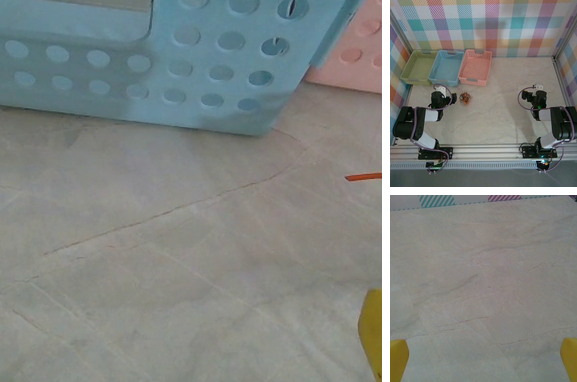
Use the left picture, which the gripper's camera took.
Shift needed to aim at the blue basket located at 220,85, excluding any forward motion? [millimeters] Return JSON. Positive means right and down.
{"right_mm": 25, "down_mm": -30}
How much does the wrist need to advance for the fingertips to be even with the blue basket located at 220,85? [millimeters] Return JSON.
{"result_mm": 81}
